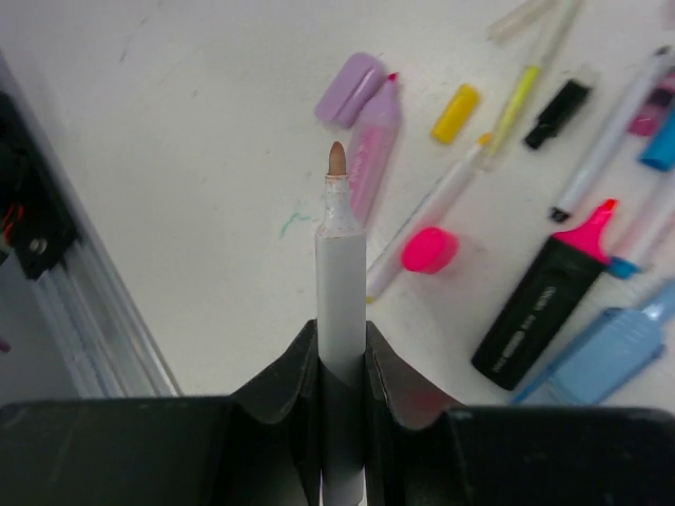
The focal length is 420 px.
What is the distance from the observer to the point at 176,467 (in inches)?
1.22

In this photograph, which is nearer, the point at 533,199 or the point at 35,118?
the point at 533,199

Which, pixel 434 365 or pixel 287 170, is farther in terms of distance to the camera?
pixel 287 170

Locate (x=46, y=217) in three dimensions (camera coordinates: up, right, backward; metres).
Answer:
(0.036, -0.260, -0.356)

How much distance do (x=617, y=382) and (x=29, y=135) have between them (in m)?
0.502

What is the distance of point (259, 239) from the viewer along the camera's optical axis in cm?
27.3

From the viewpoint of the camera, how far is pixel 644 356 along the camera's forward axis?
171mm

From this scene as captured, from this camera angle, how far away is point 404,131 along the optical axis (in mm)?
234

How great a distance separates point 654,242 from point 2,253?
508 millimetres

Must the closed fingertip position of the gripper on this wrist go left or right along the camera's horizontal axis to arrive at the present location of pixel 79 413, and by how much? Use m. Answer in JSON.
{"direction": "left", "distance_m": 0.021}

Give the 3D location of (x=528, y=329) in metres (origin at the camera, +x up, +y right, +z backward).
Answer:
(-0.032, 0.084, -0.189)

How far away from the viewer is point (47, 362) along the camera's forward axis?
0.361 m

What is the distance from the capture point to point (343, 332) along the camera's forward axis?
4.08 inches

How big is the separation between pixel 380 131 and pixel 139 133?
0.212 metres

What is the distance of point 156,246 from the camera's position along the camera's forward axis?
0.314 m

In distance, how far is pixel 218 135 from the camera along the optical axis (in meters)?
0.293

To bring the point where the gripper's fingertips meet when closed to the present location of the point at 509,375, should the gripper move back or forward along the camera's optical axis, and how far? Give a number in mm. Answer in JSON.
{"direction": "forward", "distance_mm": 45}

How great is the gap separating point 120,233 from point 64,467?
0.344 meters

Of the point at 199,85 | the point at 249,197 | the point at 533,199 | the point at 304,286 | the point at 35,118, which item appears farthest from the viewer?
the point at 35,118

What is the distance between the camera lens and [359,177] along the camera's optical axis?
0.231 meters

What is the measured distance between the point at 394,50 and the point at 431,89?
0.035 m

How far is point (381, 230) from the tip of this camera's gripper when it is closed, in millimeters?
97

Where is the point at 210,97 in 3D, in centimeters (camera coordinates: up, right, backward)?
(11.8, -9.8, -29.9)

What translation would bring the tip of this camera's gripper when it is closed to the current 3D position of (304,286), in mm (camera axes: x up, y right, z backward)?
(2, -24, -107)

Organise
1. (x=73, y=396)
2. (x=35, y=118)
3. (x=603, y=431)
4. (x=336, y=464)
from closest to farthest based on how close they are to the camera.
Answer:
1. (x=603, y=431)
2. (x=336, y=464)
3. (x=73, y=396)
4. (x=35, y=118)

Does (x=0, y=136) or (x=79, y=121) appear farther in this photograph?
(x=0, y=136)

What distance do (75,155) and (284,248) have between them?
9.48 inches
